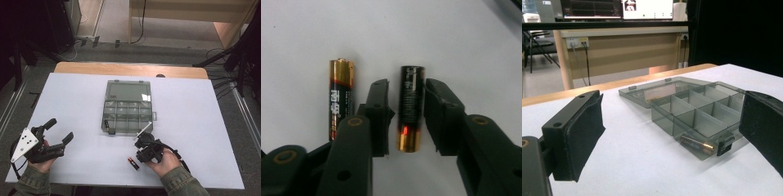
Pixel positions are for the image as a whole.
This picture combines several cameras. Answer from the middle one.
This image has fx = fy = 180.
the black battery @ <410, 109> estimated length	2.0in
